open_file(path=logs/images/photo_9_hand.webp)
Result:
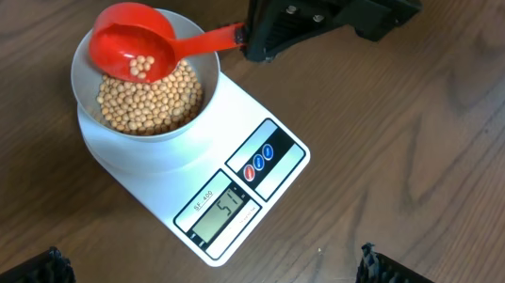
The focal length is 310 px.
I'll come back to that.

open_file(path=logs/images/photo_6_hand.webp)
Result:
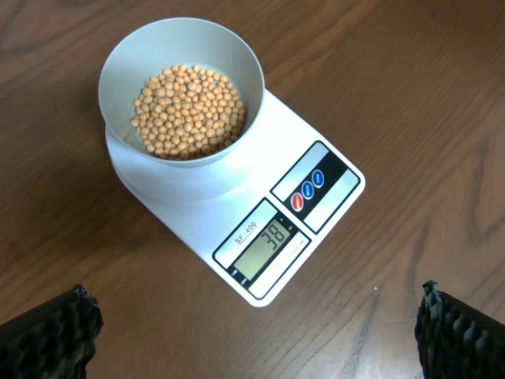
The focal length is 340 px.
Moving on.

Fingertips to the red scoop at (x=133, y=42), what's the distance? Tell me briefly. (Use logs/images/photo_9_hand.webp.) 209 millimeters in a straight line.
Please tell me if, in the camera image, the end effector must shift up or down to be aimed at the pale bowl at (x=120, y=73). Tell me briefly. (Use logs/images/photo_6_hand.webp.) Looks like up.
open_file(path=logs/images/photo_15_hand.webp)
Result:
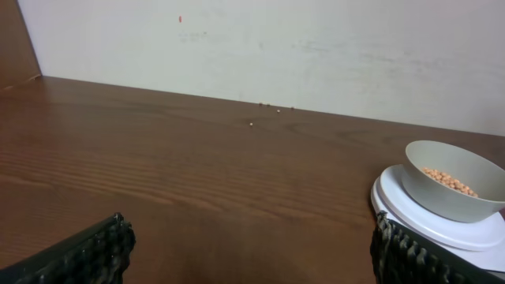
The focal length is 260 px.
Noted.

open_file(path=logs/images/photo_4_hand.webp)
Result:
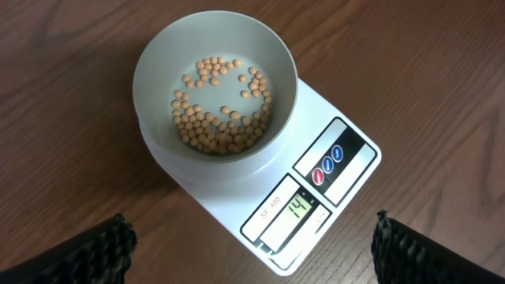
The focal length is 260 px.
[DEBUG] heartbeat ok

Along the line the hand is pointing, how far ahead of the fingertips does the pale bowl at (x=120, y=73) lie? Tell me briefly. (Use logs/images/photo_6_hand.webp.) Around 202 millimeters to go.
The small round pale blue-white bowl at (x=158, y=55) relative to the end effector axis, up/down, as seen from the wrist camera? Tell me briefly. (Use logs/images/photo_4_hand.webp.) Just 45 millimeters up.
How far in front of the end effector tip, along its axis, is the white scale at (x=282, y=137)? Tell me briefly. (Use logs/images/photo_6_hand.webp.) It's 227 millimeters.
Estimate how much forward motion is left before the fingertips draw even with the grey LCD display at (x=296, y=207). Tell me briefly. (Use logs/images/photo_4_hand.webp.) About 111 millimeters, forward only.
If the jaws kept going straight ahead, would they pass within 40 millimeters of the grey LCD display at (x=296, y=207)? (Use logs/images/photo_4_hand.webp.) no
